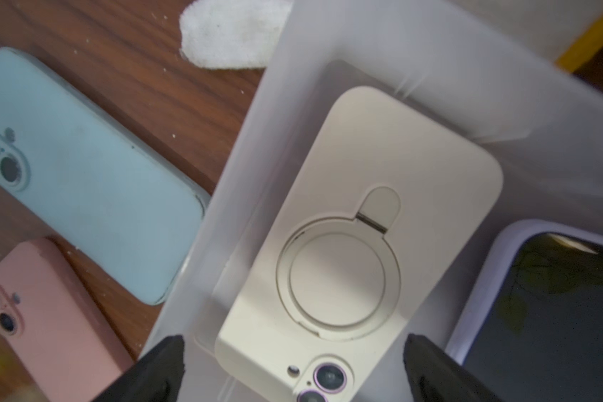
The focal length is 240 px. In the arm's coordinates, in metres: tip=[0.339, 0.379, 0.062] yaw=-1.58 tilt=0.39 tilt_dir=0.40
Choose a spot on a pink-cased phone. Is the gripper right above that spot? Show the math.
Pink-cased phone: at (32, 297)
Going straight down, the gripper lands at: (289, 313)
Error right in the picture ≈ -0.179 m
Error up in the picture ≈ -0.011 m (measured parallel to the ground, though from here the point appears above the landing spot)
Picture right, in the arm's axes = (cos(yaw), sin(yaw)) = (cos(-1.58), sin(-1.58)) = (-0.009, -1.000)
Picture up, in the arm's axes = (-sin(yaw), cos(yaw)) = (1.000, -0.009)
Move = error right · picture right + error up · picture up = -0.179 · (-0.009, -1.000) + (-0.011) · (1.000, -0.009) = (-0.009, 0.179) m
Goal = tip + move = (0.339, 0.379) + (-0.009, 0.179) = (0.330, 0.558) m
Distance to move = √((-0.009)² + 0.179²) = 0.179 m
Lined up (within 0.02 m)? 0.179 ≥ 0.02, so no
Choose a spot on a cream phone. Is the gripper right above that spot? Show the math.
Cream phone: at (393, 194)
Going straight down, the gripper lands at: (289, 313)
Error right in the picture ≈ 0.046 m
Error up in the picture ≈ 0.056 m
Picture right, in the arm's axes = (cos(yaw), sin(yaw)) = (cos(-1.58), sin(-1.58)) = (-0.009, -1.000)
Picture up, in the arm's axes = (-sin(yaw), cos(yaw)) = (1.000, -0.009)
Move = error right · picture right + error up · picture up = 0.046 · (-0.009, -1.000) + 0.056 · (1.000, -0.009) = (0.056, -0.047) m
Goal = tip + move = (0.339, 0.379) + (0.056, -0.047) = (0.395, 0.332) m
Distance to move = √(0.056² + (-0.047)²) = 0.073 m
Lined up (within 0.02 m)? 0.073 ≥ 0.02, so no
